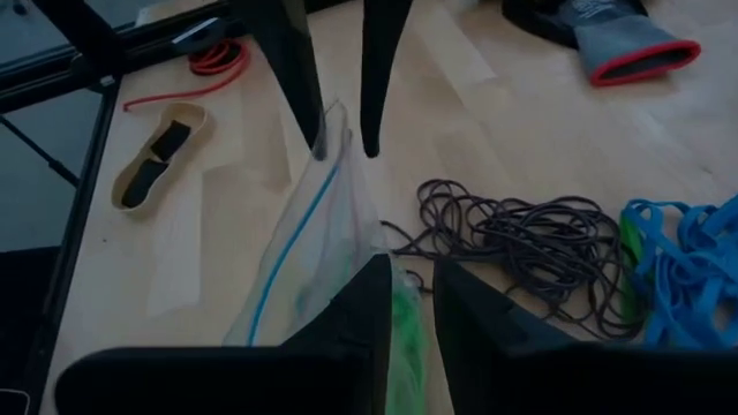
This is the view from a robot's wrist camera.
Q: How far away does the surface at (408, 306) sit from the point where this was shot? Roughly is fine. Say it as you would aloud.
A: Two hundred forty-four millimetres
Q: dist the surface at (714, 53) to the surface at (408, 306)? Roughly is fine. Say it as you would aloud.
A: Three hundred fifty-four millimetres
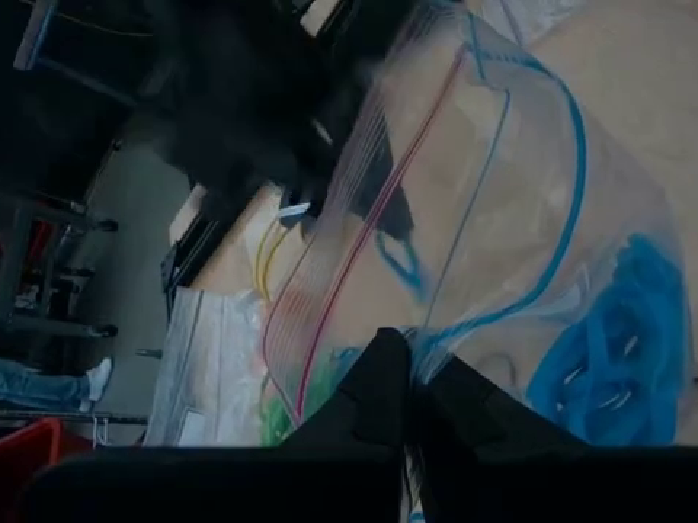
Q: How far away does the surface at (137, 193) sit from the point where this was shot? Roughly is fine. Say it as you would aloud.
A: Three thousand seven hundred fifty-three millimetres
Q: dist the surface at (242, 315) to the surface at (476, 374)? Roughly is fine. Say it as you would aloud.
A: Four hundred thirty-seven millimetres
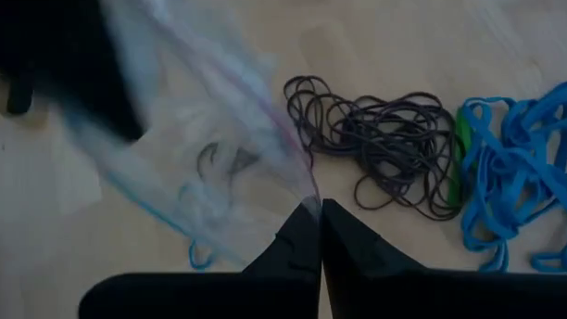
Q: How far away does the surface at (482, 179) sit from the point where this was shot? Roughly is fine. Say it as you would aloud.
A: Two hundred six millimetres
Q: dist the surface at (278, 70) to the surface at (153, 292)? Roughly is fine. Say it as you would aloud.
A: Two hundred sixty millimetres
